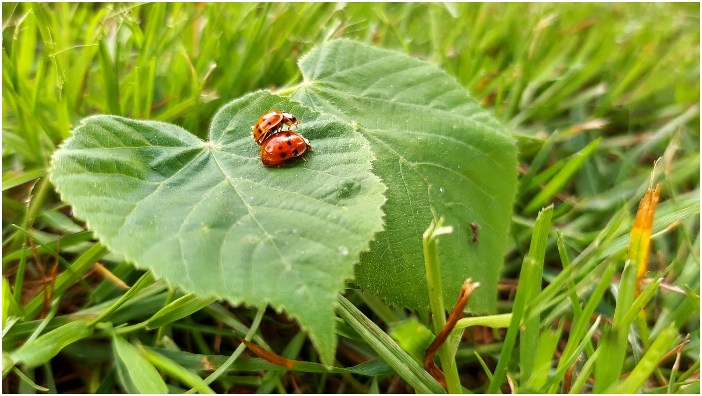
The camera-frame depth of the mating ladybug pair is 3in.
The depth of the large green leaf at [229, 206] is 3in.
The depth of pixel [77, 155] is 3in.
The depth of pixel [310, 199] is 3in.
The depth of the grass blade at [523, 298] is 3in.
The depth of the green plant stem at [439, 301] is 3in.
